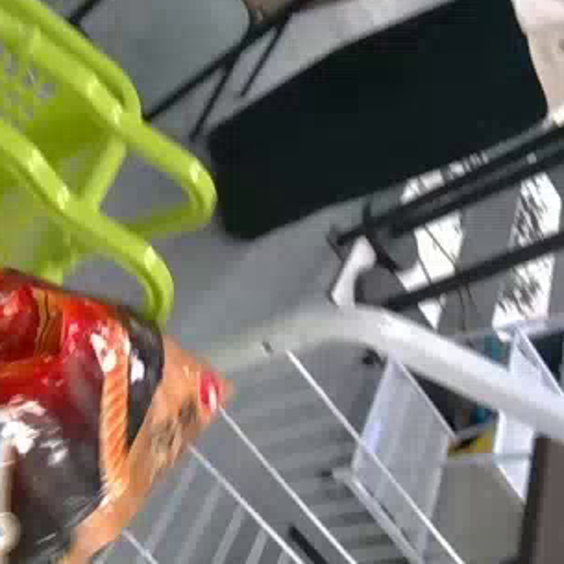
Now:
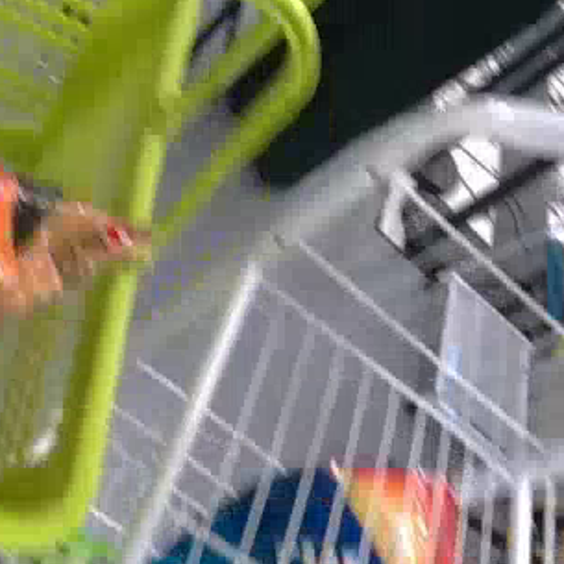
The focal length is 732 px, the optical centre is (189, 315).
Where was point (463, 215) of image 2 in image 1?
[414, 297]
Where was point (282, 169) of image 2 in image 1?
[246, 221]
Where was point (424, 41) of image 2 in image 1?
[403, 132]
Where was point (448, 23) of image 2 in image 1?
[428, 120]
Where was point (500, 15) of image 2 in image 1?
[477, 124]
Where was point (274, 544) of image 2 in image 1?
out of view
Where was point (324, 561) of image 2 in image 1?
out of view
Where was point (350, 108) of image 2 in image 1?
[322, 178]
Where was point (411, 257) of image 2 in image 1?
hidden
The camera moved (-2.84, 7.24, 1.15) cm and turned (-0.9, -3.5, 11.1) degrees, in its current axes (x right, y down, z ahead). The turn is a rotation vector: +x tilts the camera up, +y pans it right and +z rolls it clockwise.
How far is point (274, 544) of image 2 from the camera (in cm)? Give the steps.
In image 1: out of view, so can't triangulate
Depth ≈ 45.8 cm
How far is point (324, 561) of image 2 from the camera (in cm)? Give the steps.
In image 1: out of view, so can't triangulate
Depth ≈ 42.8 cm
